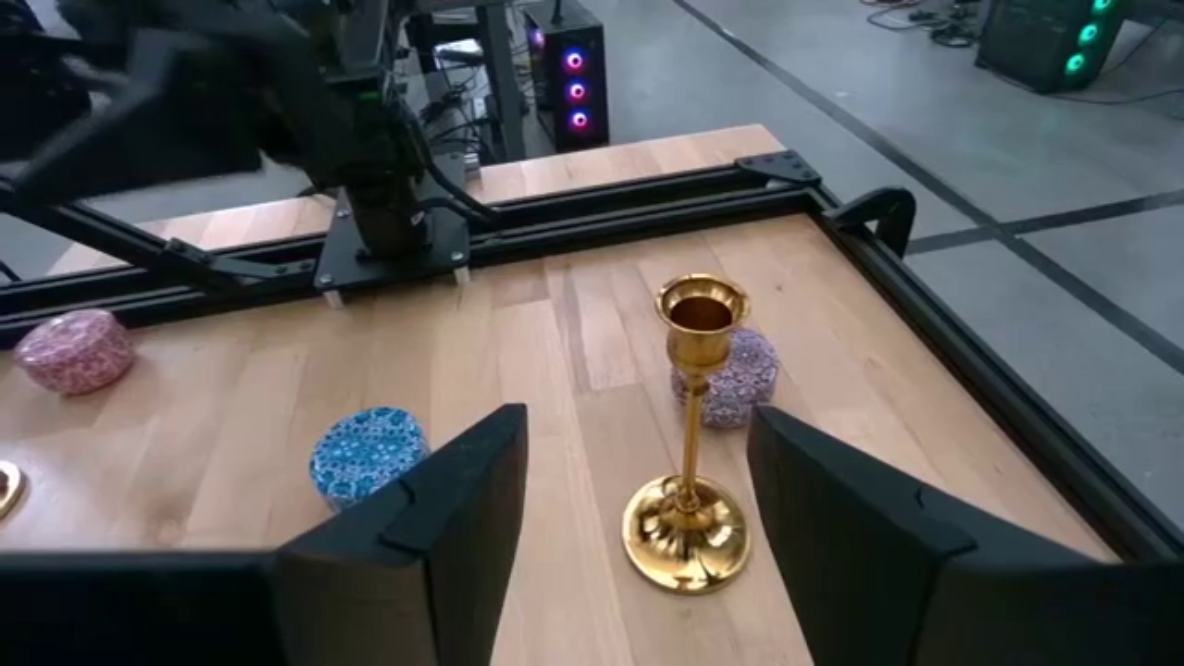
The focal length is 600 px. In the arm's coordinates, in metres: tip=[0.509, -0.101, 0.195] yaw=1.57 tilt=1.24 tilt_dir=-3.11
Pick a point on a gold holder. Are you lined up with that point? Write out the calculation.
Gold holder: at (685, 530)
Where the gripper would land if it went straight down: below the image
Gap right in the image ≈ 0.019 m
Gap up in the image ≈ 0.099 m
Image right, in the arm's axes = (cos(yaw), sin(yaw)) = (cos(1.57), sin(1.57)) = (0.001, 1.000)
Image up, in the arm's axes = (-sin(yaw), cos(yaw)) = (-1.000, 0.001)
Move = gap right × image right + gap up × image up = 0.019 × (0.001, 1.000) + 0.099 × (-1.000, 0.001) = (-0.099, 0.019) m
Target = tip + move = (0.509, -0.101) + (-0.099, 0.019) = (0.410, -0.082) m
Distance to move = √((-0.099)² + 0.019²) = 0.101 m
Lined up (within 0.02 m)? 0.101 ≥ 0.02, so no
